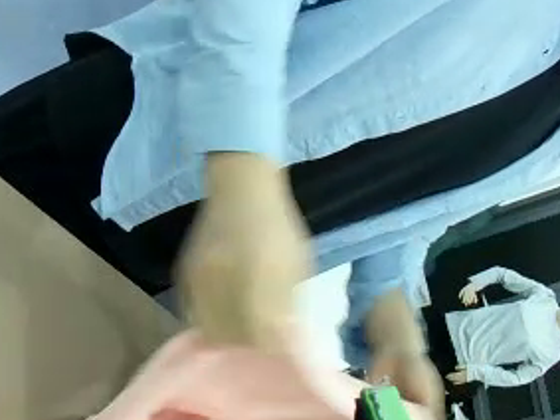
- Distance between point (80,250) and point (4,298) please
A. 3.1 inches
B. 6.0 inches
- B.
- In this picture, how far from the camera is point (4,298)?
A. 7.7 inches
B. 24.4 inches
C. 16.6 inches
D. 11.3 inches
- B.
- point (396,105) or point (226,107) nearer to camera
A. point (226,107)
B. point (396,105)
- A.
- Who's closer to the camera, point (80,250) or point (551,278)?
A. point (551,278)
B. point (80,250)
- B.
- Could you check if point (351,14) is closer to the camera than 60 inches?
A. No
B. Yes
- B.
